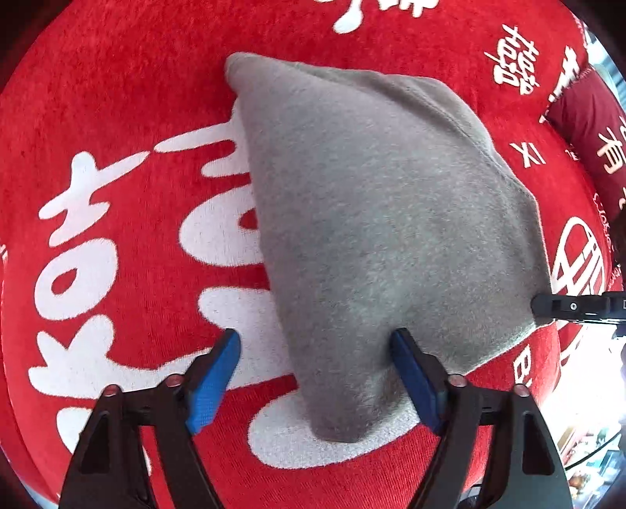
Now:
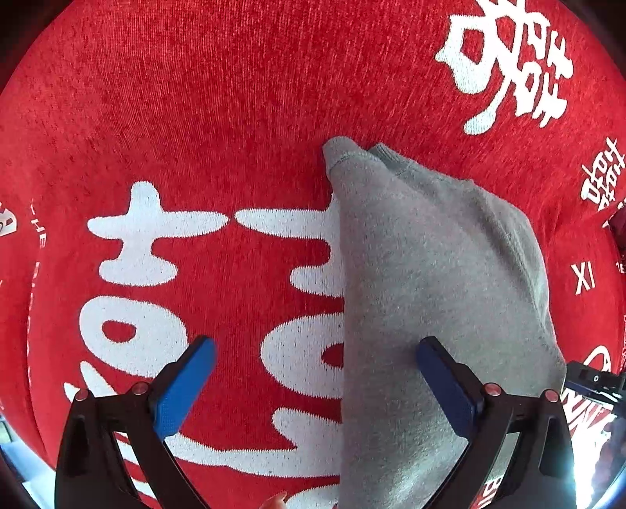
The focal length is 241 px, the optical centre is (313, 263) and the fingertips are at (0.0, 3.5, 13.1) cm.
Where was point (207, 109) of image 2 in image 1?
[124, 73]
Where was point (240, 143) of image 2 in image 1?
[153, 93]
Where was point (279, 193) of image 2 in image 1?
[190, 120]
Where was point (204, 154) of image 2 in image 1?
[126, 111]
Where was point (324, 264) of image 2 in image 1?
[231, 153]
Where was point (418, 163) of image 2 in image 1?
[305, 63]
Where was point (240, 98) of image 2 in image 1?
[147, 57]
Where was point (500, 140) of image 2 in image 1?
[377, 33]
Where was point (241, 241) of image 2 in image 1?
[159, 163]
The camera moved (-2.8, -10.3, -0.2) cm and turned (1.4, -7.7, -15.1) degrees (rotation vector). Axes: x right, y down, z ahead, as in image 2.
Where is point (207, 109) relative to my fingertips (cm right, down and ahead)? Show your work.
In image 1: (124, 73)
Lens distortion: too large to triangulate
Depth by eye ~ 15.0 cm
Right of the camera ~ -8.5 cm
Down from the camera ~ -12.3 cm
Offset = (right, down, depth) - fingertips = (-8.5, -12.3, 15.0) - (0.0, 3.5, 13.1) = (-8.5, -15.8, 1.9) cm
Between the fingers? no
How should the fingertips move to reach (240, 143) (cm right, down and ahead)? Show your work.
In image 1: (153, 93)
Lens distortion: too large to triangulate
Depth by eye ~ 18.1 cm
Right of the camera ~ -6.3 cm
Down from the camera ~ -10.3 cm
Offset = (right, down, depth) - fingertips = (-6.3, -10.3, 18.1) - (0.0, 3.5, 13.1) = (-6.3, -13.8, 5.0) cm
Between the fingers? no
